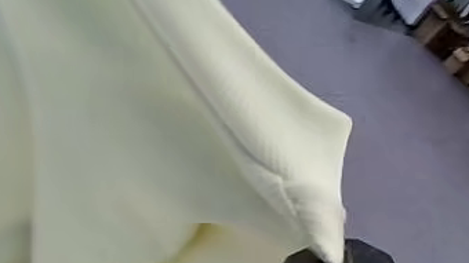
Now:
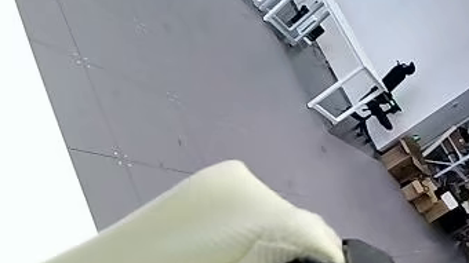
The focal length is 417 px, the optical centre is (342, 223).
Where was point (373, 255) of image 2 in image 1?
on the gripper
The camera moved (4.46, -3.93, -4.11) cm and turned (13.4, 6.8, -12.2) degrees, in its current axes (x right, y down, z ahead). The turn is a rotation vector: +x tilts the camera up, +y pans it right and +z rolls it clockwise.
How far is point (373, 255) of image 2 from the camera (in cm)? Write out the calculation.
Match in image 1: it moves with the camera, so can't triangulate
Estimated depth: about 8.1 cm
